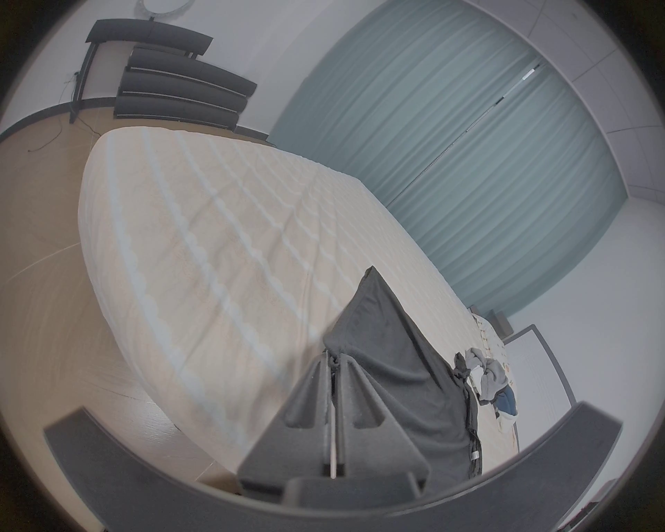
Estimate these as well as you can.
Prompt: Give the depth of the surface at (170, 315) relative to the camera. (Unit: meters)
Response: about 0.130 meters

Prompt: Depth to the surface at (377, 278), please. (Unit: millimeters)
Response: about 418 millimeters

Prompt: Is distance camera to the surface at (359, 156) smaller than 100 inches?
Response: yep

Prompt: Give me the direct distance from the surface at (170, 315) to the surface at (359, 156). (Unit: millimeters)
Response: about 1797 millimeters

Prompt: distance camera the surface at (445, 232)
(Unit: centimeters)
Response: about 141.6 centimeters

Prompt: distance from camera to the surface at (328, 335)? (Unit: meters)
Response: about 0.235 meters

